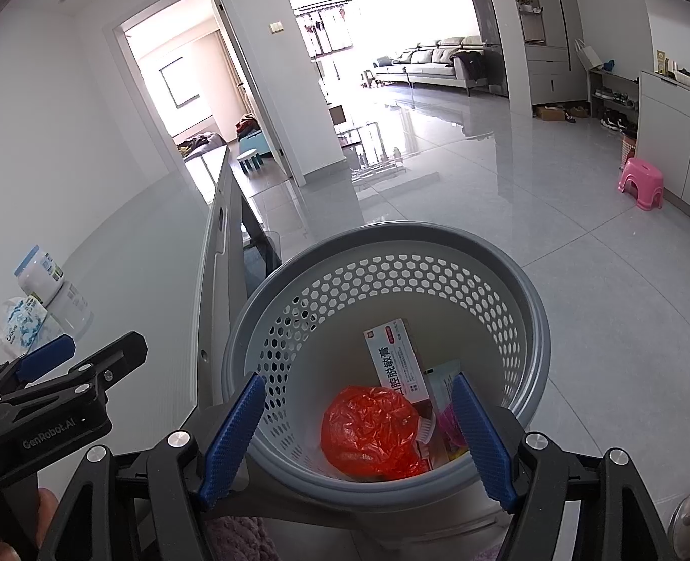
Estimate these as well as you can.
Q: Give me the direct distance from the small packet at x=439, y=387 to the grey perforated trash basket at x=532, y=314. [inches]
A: 7.6 inches
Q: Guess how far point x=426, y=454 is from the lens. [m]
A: 0.304 meters
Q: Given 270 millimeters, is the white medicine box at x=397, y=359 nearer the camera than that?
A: No
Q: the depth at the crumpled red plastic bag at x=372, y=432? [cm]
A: 29.4 centimeters
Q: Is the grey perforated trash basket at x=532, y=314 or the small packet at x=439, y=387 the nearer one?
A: The grey perforated trash basket
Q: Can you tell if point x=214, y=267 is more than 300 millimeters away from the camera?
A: Yes
